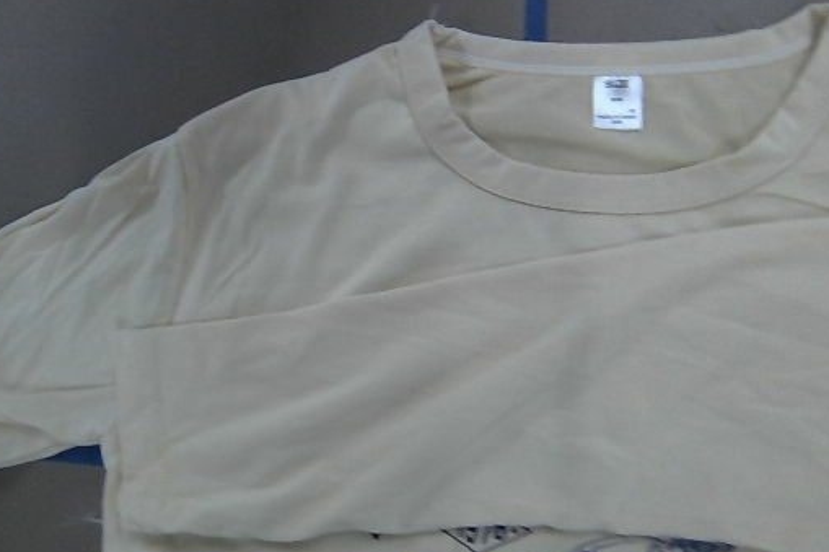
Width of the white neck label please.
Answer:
2.1cm, roughly.
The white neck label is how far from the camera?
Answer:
The depth is 33.7cm.
